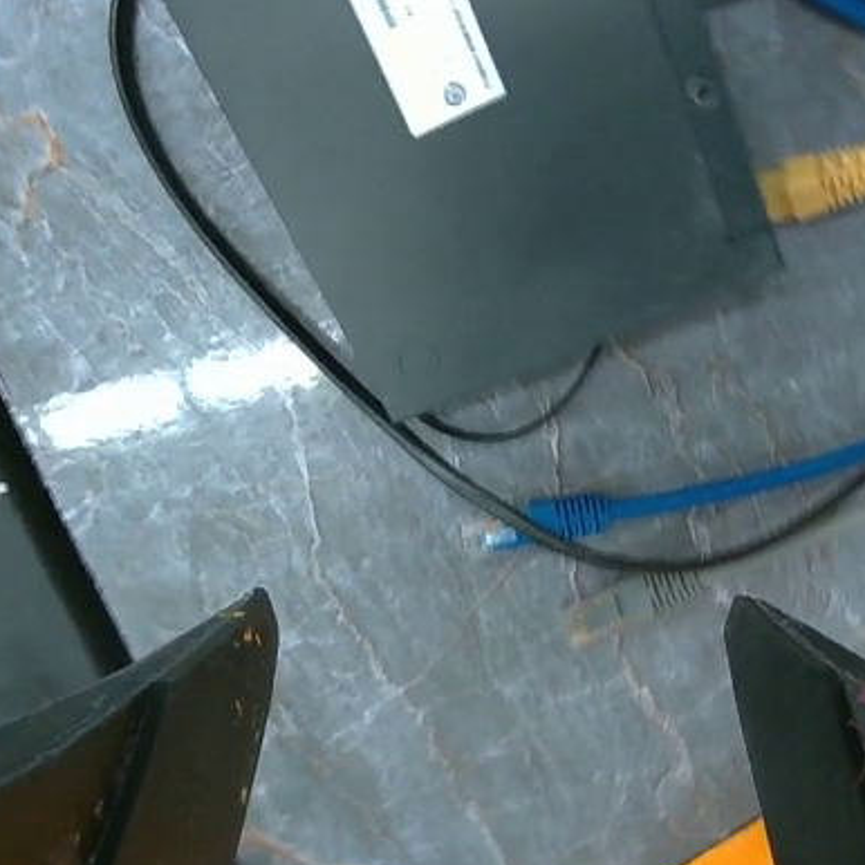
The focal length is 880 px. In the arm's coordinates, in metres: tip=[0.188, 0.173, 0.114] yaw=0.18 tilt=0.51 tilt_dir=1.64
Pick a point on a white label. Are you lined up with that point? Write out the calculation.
White label: pixel (413, 5)
Where the gripper would land: (479, 444)
Gap right in the picture ≈ -0.014 m
Gap up in the picture ≈ 0.103 m
Picture right, in the arm's axes = (cos(yaw), sin(yaw)) = (cos(0.18), sin(0.18)) = (0.984, 0.179)
Picture up, in the arm's axes = (-sin(yaw), cos(yaw)) = (-0.179, 0.984)
Move = gap right · picture right + gap up · picture up = -0.014 · (0.984, 0.179) + 0.103 · (-0.179, 0.984) = (-0.032, 0.099) m
New position = tip + move = (0.188, 0.173) + (-0.032, 0.099) = (0.156, 0.272) m
Distance to move = √((-0.032)² + 0.099²) = 0.104 m
Lined up (within 0.02 m)? 0.104 ≥ 0.02, so no
